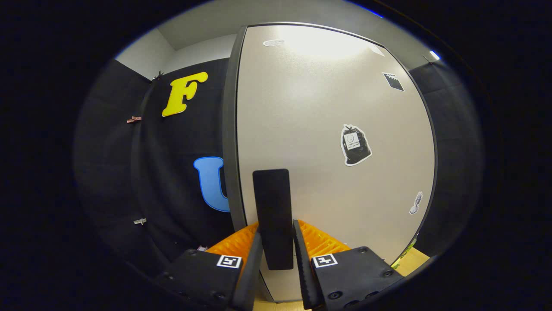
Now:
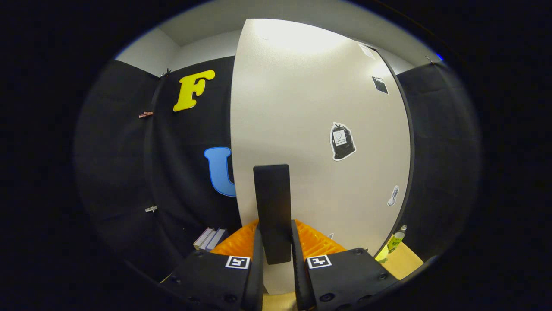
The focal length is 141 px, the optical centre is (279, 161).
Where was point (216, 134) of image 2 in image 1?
[207, 141]
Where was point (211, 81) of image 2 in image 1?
[203, 84]
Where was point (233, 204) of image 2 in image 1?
[227, 219]
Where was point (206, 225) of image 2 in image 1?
[199, 242]
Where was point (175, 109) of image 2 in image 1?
[164, 113]
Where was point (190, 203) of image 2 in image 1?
[180, 217]
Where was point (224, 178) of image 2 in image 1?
[216, 192]
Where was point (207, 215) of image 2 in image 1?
[199, 231]
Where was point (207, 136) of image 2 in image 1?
[197, 144]
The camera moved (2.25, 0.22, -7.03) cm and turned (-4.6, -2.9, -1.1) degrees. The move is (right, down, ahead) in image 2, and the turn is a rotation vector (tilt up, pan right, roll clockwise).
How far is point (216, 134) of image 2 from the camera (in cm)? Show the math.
Same point in image 1: (207, 141)
Lens distortion: too large to triangulate
Depth by eye ≈ 67.2 cm
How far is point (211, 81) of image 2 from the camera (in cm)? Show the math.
Same point in image 1: (203, 84)
Lens distortion: too large to triangulate
Depth by eye ≈ 62.4 cm
